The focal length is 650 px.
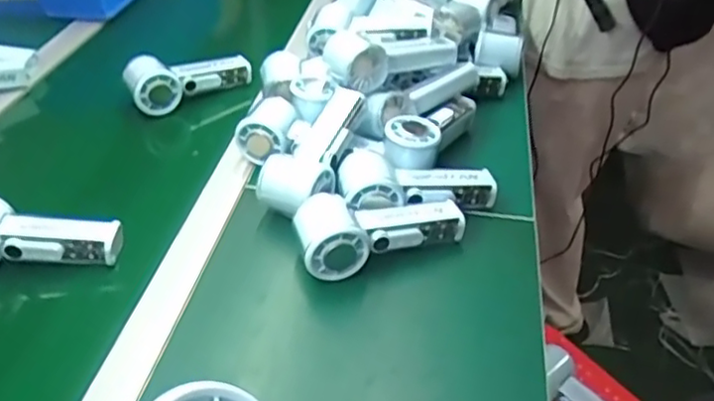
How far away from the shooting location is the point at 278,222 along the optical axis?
635mm

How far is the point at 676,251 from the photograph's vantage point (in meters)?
1.689

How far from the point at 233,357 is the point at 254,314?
4.8 cm

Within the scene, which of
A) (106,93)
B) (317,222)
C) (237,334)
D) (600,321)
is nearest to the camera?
(237,334)

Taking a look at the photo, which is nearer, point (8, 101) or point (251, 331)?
point (251, 331)

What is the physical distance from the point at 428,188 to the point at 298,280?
0.158 m

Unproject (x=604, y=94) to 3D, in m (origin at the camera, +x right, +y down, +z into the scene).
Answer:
(0.402, -0.172, 1.063)

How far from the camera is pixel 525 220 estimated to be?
655 millimetres

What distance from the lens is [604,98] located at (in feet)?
3.495

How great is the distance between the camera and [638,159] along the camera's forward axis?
147.2 centimetres

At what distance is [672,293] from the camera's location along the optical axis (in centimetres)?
162.8

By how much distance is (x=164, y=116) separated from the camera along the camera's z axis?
0.836 meters

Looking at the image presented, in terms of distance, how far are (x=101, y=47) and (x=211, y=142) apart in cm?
46.8

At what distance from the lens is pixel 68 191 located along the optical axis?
32.54 inches

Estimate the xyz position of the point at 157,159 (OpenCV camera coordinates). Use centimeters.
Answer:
(-26.0, -5.4, 85.2)

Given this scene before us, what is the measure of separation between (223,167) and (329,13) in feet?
0.873

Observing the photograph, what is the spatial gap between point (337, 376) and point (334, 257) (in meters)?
0.109

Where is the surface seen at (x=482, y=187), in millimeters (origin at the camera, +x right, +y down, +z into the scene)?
(127, -14, 661)

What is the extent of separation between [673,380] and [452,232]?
3.591 ft

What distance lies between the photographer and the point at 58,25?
1.101 metres

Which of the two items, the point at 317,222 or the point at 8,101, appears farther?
the point at 8,101

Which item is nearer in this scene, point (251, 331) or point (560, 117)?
point (251, 331)

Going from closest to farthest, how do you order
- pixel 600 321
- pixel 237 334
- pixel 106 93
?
1. pixel 237 334
2. pixel 106 93
3. pixel 600 321
